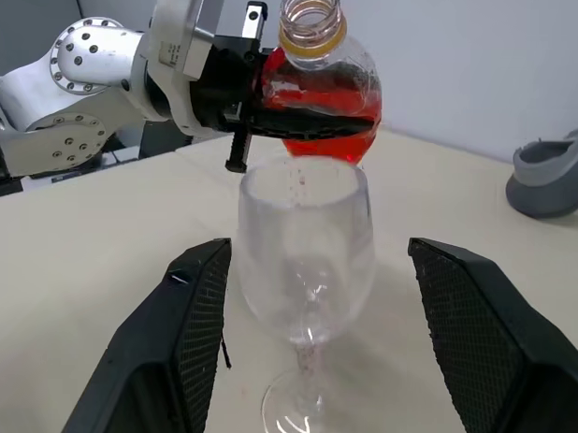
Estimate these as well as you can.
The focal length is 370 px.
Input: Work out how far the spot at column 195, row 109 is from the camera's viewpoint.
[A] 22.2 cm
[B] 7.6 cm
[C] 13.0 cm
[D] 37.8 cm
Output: A
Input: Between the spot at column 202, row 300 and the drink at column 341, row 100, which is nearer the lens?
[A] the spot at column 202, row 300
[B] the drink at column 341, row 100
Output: A
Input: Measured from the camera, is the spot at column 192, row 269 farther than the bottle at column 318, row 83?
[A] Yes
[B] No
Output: B
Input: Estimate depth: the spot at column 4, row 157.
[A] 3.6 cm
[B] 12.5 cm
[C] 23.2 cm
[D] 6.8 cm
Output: C
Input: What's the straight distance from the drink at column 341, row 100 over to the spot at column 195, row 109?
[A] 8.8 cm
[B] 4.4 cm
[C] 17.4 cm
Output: A
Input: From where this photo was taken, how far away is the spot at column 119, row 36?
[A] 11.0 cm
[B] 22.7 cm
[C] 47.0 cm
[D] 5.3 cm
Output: B
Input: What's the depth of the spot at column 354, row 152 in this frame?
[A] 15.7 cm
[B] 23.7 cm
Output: B
